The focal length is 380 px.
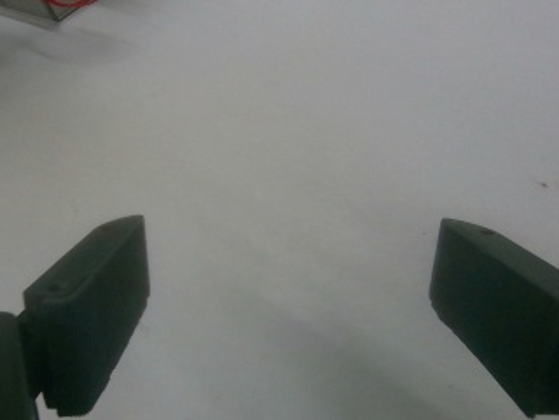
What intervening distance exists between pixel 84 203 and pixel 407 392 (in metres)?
0.168

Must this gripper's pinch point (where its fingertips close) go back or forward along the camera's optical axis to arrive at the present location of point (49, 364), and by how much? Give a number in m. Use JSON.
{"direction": "back", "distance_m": 0.051}

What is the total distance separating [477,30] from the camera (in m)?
0.253

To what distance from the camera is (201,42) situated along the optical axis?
0.261 metres

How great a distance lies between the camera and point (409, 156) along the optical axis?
194 mm

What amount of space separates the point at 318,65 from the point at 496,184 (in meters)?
0.124

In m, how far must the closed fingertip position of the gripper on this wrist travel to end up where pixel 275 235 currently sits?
0.059

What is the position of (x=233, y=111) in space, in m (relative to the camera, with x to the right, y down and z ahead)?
(-0.027, -0.057, 0.220)

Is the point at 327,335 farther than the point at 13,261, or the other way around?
the point at 13,261

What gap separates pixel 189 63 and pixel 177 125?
0.058 metres

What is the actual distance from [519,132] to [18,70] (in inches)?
12.67

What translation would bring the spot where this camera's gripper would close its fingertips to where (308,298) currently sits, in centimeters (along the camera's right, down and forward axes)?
(1.0, 2.9, 4.2)

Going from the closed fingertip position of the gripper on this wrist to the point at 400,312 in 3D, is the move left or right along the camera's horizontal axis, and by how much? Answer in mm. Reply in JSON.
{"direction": "right", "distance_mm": 45}

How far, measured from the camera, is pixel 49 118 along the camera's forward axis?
8.98 inches

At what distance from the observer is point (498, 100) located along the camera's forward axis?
214mm

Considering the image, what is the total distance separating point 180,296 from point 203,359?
28mm

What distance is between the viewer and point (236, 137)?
0.208 metres

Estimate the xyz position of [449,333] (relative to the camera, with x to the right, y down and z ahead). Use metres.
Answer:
(0.063, 0.046, 0.145)

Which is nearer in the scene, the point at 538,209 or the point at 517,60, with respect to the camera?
the point at 538,209

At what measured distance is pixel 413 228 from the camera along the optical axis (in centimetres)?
17.1

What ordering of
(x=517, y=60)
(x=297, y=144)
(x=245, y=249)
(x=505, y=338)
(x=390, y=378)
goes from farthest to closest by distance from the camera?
1. (x=517, y=60)
2. (x=297, y=144)
3. (x=245, y=249)
4. (x=390, y=378)
5. (x=505, y=338)

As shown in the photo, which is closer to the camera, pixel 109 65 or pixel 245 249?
pixel 245 249

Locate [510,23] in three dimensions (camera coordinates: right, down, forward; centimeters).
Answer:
(15.0, -12.1, 25.5)

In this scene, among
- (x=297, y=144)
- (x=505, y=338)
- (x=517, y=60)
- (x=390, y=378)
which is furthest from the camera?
(x=517, y=60)

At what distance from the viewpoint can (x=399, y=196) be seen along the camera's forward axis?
18.1 cm

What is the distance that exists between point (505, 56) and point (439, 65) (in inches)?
1.58

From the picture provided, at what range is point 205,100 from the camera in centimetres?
22.6
